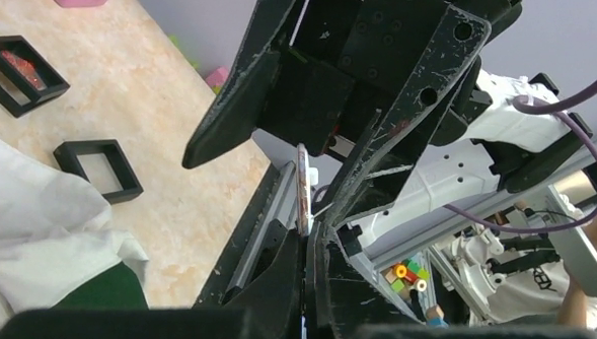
distance from camera to the spot at x=390, y=168:
9 in.
depth reading for the spot at x=34, y=9:
21 in.
distance between the spot at x=40, y=70 and the spot at x=390, y=168:
17 in.
viewer distance to the spot at x=294, y=267:
4 in.
the spot at x=40, y=70 depth (from camera):
19 in.
line length the spot at x=294, y=267 to the spot at x=34, y=9:
23 in.
estimated depth of the spot at x=369, y=41:
9 in.
